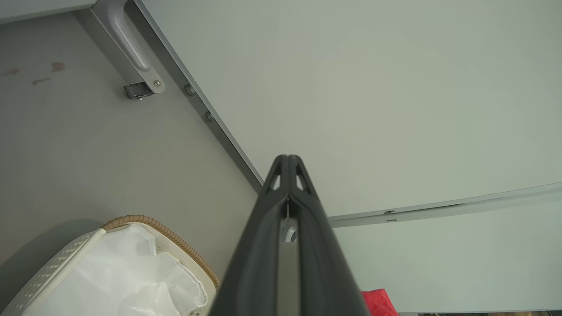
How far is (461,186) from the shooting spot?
2.254ft

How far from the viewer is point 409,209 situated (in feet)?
2.644

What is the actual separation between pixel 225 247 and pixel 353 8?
0.719m

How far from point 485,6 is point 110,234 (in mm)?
764

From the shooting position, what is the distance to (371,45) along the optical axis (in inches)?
18.74

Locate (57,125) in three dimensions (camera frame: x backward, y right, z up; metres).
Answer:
(-0.384, -0.407, 0.058)

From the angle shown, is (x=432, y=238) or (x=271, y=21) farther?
(x=432, y=238)

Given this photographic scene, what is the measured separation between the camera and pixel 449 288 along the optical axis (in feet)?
3.577

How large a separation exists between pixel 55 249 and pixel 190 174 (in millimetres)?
325

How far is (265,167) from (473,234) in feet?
2.692

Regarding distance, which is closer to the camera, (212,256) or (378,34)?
(378,34)

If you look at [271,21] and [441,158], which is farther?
[441,158]

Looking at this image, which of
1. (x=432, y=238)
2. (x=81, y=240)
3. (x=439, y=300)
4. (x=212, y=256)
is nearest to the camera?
(x=81, y=240)

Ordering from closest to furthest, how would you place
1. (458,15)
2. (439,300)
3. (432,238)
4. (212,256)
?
(458,15) → (212,256) → (432,238) → (439,300)

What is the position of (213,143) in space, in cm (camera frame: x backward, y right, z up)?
(-74.5, -22.7, 5.0)

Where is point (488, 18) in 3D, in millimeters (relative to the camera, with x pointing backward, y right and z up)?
(-395, 405, 272)

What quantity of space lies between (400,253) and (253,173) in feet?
2.443

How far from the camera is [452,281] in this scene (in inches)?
41.04

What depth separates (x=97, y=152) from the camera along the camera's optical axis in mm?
437

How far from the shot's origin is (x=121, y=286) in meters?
0.374

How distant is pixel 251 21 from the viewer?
1.614 ft

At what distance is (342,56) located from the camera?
0.504m

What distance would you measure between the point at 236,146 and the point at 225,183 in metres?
0.132
